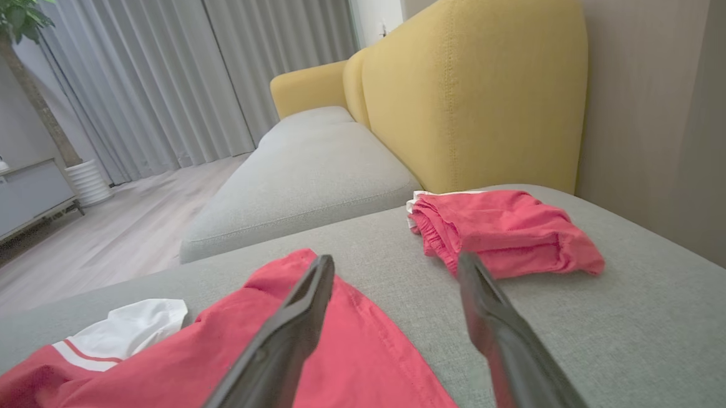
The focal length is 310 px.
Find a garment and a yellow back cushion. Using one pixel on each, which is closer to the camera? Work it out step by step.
Garment: pixel (525, 239), depth ~ 26.2 cm
Yellow back cushion: pixel (475, 72), depth ~ 52.6 cm
Comparison: 26.2 < 52.6
Closer: garment
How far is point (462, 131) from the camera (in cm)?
57.3
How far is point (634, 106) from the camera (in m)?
0.514
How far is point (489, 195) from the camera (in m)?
0.372
